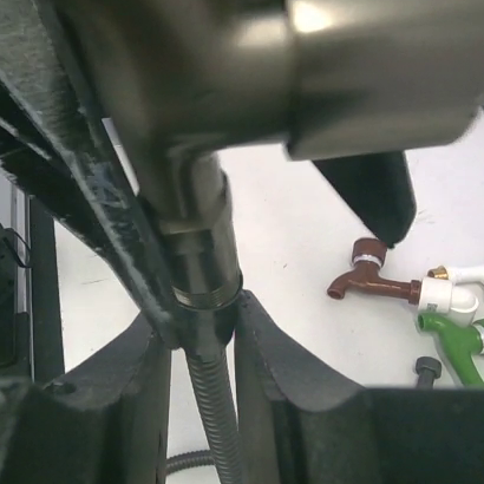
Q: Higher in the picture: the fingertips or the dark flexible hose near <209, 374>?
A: the fingertips
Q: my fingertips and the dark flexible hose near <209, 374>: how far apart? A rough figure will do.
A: 24 mm
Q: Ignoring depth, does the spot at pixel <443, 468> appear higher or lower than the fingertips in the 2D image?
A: lower
